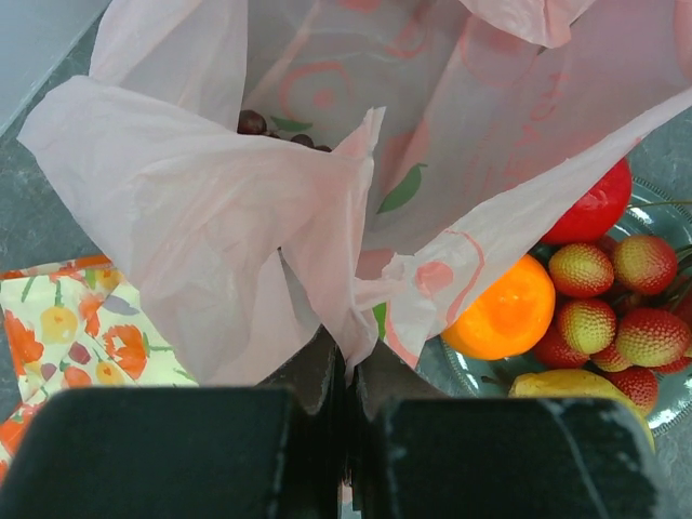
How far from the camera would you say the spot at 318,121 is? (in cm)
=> About 35.8 cm.
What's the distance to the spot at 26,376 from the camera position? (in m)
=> About 0.343 m.
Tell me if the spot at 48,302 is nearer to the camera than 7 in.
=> No.
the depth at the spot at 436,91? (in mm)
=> About 338 mm.
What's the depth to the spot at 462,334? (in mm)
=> About 275 mm.
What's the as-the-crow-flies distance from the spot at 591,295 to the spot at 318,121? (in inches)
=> About 9.8 in.
